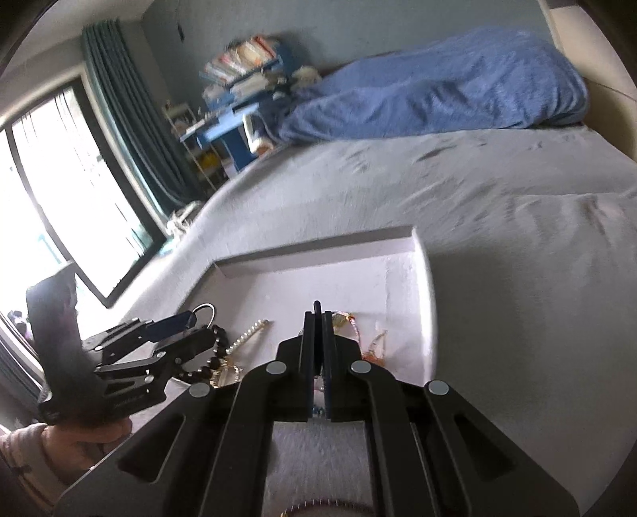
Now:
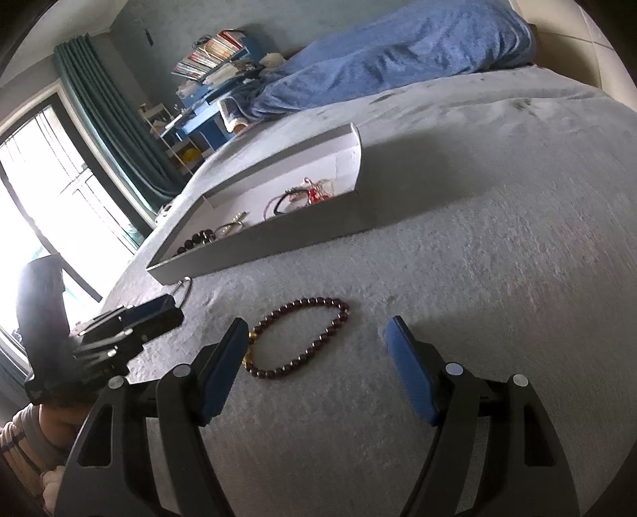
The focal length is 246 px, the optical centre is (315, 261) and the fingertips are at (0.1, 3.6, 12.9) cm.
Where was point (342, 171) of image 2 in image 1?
[395, 302]
